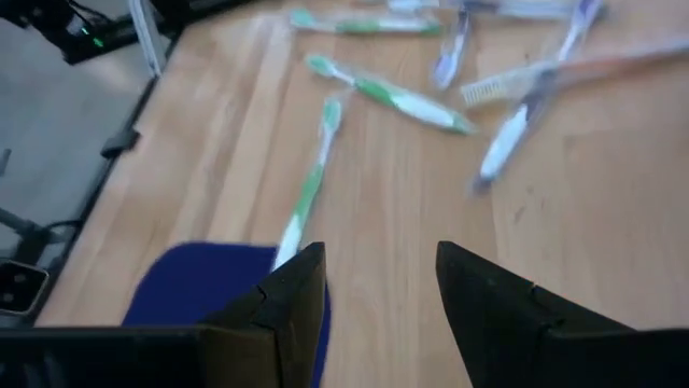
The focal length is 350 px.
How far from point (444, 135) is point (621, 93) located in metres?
0.117

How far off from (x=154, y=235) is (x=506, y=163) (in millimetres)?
313

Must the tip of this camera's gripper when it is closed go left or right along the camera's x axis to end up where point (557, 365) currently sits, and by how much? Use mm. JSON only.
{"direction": "right", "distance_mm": 23}

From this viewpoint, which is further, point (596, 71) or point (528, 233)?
point (596, 71)

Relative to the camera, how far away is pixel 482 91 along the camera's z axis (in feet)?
0.898

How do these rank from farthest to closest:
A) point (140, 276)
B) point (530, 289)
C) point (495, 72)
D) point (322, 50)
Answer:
point (322, 50) → point (140, 276) → point (495, 72) → point (530, 289)

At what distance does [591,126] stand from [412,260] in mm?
147

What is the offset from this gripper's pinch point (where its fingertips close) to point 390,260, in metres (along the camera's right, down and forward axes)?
(0.019, 0.024, 0.124)

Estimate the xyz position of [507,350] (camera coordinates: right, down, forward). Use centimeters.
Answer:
(3.2, 3.0, 6.8)

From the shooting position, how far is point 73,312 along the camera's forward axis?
319 millimetres

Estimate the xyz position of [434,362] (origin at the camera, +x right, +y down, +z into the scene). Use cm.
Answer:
(4.9, 9.3, 19.3)

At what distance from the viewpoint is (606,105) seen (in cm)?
23.1

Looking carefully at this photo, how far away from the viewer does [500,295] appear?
70 millimetres

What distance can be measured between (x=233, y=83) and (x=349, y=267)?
11.31 inches

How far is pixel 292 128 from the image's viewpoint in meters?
0.334

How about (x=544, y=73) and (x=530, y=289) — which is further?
(x=544, y=73)

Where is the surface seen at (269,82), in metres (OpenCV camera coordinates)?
(-0.085, -0.126, 0.386)

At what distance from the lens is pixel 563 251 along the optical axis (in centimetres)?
19.7

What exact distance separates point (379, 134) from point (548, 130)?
0.405 feet

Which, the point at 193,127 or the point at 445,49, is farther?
the point at 193,127

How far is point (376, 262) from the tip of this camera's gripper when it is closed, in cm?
12.9

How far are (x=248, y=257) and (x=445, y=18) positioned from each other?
0.932 feet

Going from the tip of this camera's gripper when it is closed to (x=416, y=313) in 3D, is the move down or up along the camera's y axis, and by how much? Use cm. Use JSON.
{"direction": "down", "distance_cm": 5.2}

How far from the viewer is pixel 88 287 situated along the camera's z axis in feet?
1.076

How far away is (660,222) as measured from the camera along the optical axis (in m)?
0.187

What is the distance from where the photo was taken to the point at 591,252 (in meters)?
0.191

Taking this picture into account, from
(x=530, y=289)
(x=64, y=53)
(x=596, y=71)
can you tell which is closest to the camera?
(x=530, y=289)
